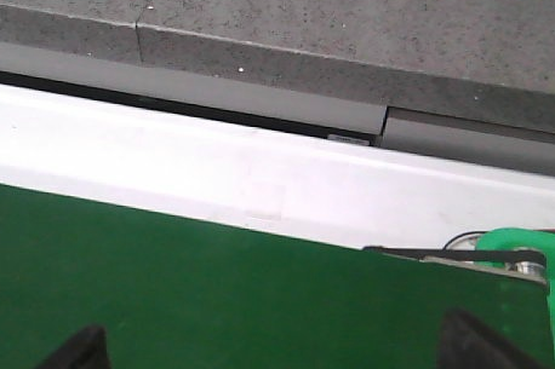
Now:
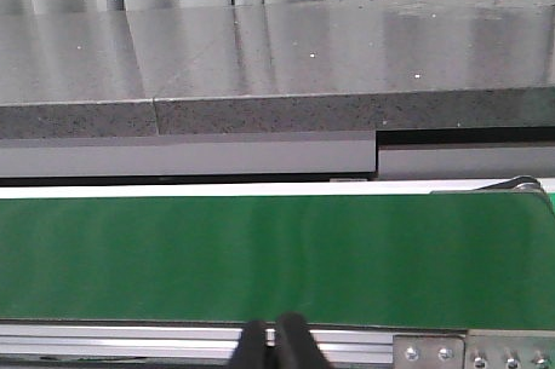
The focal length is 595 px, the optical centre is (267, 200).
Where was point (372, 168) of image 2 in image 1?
[377, 132]
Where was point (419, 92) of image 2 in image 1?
[448, 78]
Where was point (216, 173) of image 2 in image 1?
[204, 107]
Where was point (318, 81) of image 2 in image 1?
[334, 26]
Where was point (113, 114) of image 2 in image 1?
[88, 31]
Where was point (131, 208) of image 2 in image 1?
[98, 226]
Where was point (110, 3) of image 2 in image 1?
out of view
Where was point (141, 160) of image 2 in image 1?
[120, 80]
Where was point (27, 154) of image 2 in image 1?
out of view
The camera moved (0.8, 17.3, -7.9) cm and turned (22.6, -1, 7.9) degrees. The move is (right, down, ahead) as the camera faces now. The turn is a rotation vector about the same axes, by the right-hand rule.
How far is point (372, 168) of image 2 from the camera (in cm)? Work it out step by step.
In image 1: (377, 132)
Lens distortion: small
Without the rotation = (377, 132) rotated by (-22.6, 1, -7.9) degrees = (397, 355)
Disparity in y = 355 - 168 = 187 px
Pixels from centre = 355 - 200 = 155 px
Depth = (focal length * move down - pixels from centre * move ahead) / disparity = (595 * 17.3 - 155 * (-7.9)) / 187 = (10293.5 - (-1224.5)) / 187 = 11518 / 187 = 61.6 cm
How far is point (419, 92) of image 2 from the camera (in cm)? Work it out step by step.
In image 1: (448, 78)
Lens distortion: small
Without the rotation = (448, 78) rotated by (-22.6, 1, -7.9) degrees = (455, 290)
Disparity in y = 290 - 92 = 198 px
Pixels from centre = 290 - 200 = 90 px
Depth = (focal length * move down - pixels from centre * move ahead) / disparity = (595 * 17.3 - 90 * (-7.9)) / 198 = (10293.5 - (-711)) / 198 = 11004.5 / 198 = 55.6 cm
